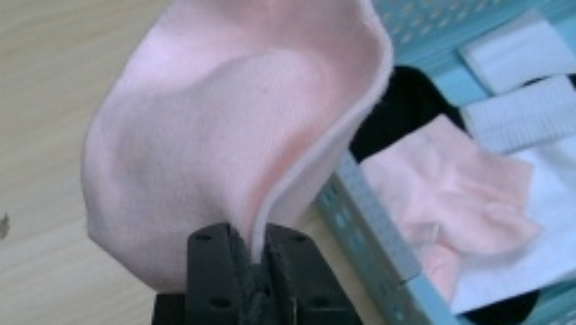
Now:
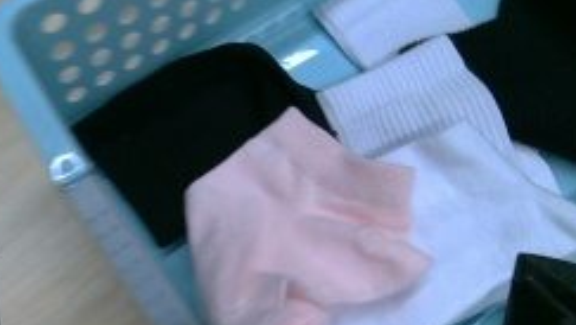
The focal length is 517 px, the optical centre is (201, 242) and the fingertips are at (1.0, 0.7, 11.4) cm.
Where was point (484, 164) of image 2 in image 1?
out of view
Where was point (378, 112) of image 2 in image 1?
[505, 126]
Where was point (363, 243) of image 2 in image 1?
[490, 213]
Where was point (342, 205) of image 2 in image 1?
[474, 186]
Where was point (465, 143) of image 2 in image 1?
[575, 151]
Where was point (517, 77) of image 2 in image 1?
out of view
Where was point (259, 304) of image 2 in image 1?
[419, 237]
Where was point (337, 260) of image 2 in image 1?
[468, 223]
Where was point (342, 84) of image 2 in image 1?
[479, 103]
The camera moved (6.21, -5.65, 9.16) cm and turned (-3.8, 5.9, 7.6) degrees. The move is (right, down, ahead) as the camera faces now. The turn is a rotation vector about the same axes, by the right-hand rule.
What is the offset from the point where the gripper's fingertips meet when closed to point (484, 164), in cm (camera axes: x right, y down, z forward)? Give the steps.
Match in image 1: out of view, so can't triangulate
Depth by eye ≈ 21.8 cm
Right of the camera ≈ 12.1 cm
Down from the camera ≈ -3.3 cm
Offset = (right, down, depth) - fingertips = (12.1, -3.3, 21.8) - (1.0, 0.7, 11.4) = (11.1, -4.0, 10.4) cm
Between the fingers? no
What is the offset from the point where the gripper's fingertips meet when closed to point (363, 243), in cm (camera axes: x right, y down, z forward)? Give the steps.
Match in image 1: (490, 213)
Lens distortion: small
Without the rotation = (490, 213) rotated by (3.8, -5.9, -7.6) degrees = (418, 148)
Disparity in y = 148 - 243 = -95 px
Pixels from centre = 148 - 242 = -94 px
Depth = (focal length * move down - pixels from centre * move ahead) / disparity = (517 * (-5.65) - (-94) * 9.16) / (-95) = (-2921.05 - (-861.04)) / (-95) = -2060.01 / (-95) = 21.7 cm
Right of the camera = (x - centre x) * depth / focal length = (363 - 201) * 21.7 / 517 = 6.8 cm
Down from the camera = (y - centre y) * depth / focal length = (243 - 242) * 21.7 / 517 = 0.0 cm
Offset = (right, down, depth) - fingertips = (6.8, 0.0, 21.7) - (1.0, 0.7, 11.4) = (5.8, -0.7, 10.3) cm
Between the fingers? no
